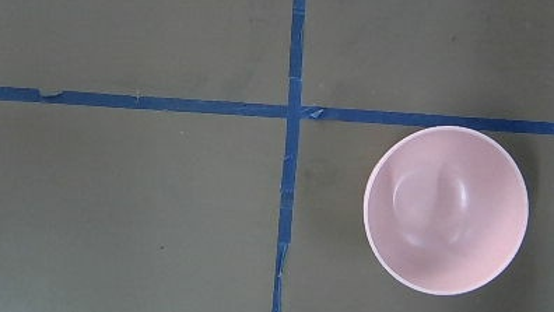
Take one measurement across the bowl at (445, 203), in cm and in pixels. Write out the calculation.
True size ≈ 12.0 cm
Opposite edges: (446, 126), (446, 294)
Size in pixels = 294 − 126 = 168 px
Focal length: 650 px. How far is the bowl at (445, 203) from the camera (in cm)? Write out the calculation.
Depth = focal length × true size / size in pixels = 650 × 12.0 / 168 = 46.4 cm
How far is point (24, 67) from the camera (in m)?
0.476
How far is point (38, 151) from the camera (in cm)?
47.8
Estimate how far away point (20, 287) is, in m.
0.479
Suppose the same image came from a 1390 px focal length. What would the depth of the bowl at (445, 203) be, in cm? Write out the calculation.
Depth = focal length × true size / size in pixels = 1390 × 12.0 / 168 = 99.3 cm
